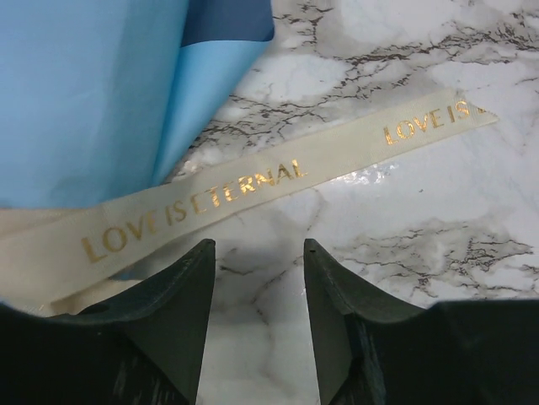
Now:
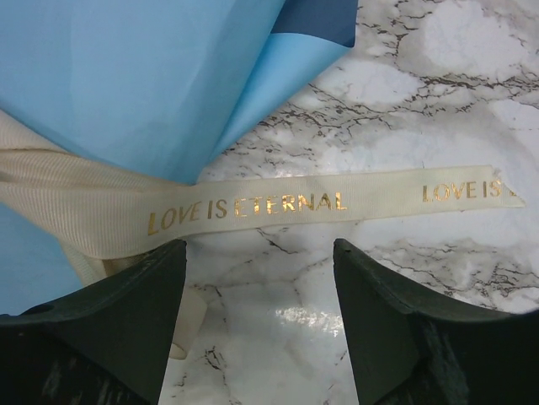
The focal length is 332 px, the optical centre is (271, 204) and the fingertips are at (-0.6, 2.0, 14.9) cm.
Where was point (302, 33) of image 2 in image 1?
[214, 39]
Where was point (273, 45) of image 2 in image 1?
[186, 60]
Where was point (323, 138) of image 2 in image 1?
[254, 148]
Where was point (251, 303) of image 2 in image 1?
[215, 333]
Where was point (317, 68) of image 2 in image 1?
[238, 72]
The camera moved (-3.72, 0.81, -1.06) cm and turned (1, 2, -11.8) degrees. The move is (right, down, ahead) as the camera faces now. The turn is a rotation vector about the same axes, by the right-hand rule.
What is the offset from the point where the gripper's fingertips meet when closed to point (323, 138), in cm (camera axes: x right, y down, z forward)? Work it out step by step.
Same point in image 1: (254, 148)
Lens distortion: small
Without the rotation = (254, 148) rotated by (-1, -2, 11.8) degrees = (254, 150)
Disparity in x = 254 - 323 = -69 px
Pixels from centre = 254 - 271 = -17 px
Depth = (focal length * move right - pixels from centre * move ahead) / disparity = (332 * (-3.72) - (-17) * (-1.06)) / (-69) = (-1235.04 - 18.02) / (-69) = -1253.06 / (-69) = 18.2 cm
Right of the camera = (x - centre x) * depth / focal length = (323 - 271) * 18.2 / 332 = 2.9 cm
Down from the camera = (y - centre y) * depth / focal length = (138 - 204) * 18.2 / 332 = -3.6 cm
From the fingertips = (right, down, depth) - fingertips = (2.9, -3.6, 18.2) - (-0.6, 2.0, 14.9) = (3.5, -5.6, 3.3) cm
Between the fingers? no
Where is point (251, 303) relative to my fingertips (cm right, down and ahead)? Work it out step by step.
Same point in image 1: (215, 333)
Lens distortion: small
Without the rotation = (215, 333) rotated by (-1, -2, 11.8) degrees = (176, 325)
Disparity in x = 176 - 251 = -75 px
Pixels from centre = 176 - 271 = -95 px
Depth = (focal length * move right - pixels from centre * move ahead) / disparity = (332 * (-3.72) - (-95) * (-1.06)) / (-75) = (-1235.04 - 100.7) / (-75) = -1335.74 / (-75) = 17.8 cm
Right of the camera = (x - centre x) * depth / focal length = (251 - 271) * 17.8 / 332 = -1.1 cm
Down from the camera = (y - centre y) * depth / focal length = (303 - 204) * 17.8 / 332 = 5.3 cm
From the fingertips = (right, down, depth) - fingertips = (-1.1, 5.3, 17.8) - (-0.6, 2.0, 14.9) = (-0.5, 3.3, 2.9) cm
Between the fingers? no
